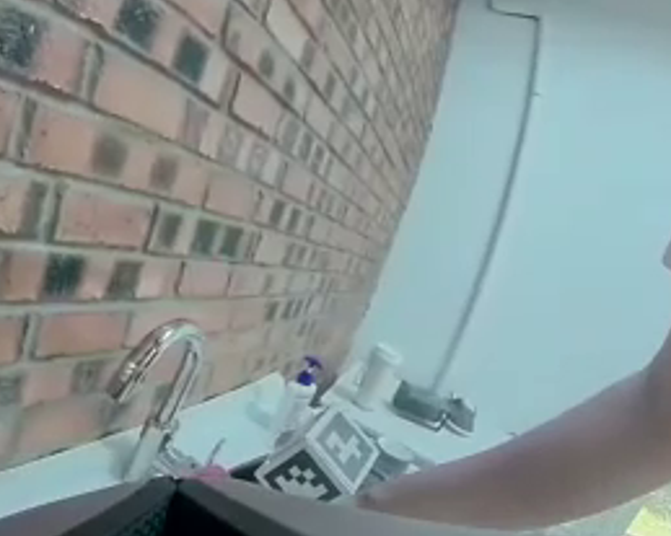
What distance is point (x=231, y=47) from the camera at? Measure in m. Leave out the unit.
0.40
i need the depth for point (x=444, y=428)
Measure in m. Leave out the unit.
1.31
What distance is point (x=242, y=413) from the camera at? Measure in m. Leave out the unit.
0.73
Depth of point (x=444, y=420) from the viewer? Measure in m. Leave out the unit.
1.33
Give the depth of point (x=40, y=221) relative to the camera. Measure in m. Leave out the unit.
0.25
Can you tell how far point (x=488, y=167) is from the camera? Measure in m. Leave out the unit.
1.68
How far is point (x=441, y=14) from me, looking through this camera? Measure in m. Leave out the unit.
1.37
